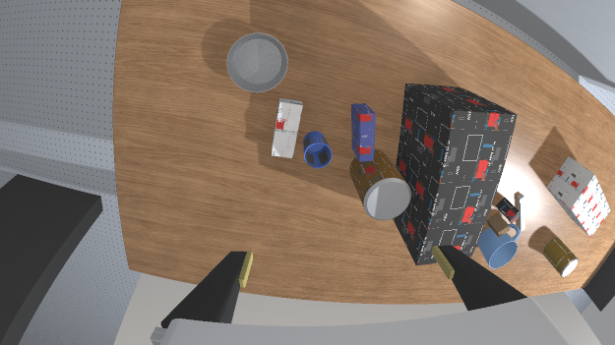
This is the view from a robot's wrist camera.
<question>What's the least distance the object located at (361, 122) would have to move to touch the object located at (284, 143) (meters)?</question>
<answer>0.078 metres</answer>
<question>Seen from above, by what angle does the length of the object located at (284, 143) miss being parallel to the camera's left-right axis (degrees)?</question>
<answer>79°</answer>
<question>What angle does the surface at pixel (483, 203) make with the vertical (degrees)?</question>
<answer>90°</answer>
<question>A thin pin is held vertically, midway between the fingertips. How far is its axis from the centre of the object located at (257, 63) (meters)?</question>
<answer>0.073 metres</answer>
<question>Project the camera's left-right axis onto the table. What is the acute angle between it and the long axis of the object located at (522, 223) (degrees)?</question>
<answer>61°</answer>
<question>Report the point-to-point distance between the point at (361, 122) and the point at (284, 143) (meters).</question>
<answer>0.121 metres</answer>
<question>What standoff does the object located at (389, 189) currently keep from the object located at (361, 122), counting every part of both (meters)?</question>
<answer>0.005 metres</answer>
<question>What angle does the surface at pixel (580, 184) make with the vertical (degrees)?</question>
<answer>1°</answer>
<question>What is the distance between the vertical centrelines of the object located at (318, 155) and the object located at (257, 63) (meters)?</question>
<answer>0.157 metres</answer>
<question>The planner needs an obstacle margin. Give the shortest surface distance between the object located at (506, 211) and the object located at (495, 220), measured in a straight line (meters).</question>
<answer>0.010 metres</answer>
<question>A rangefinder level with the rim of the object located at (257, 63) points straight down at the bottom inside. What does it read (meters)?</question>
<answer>0.020 metres</answer>
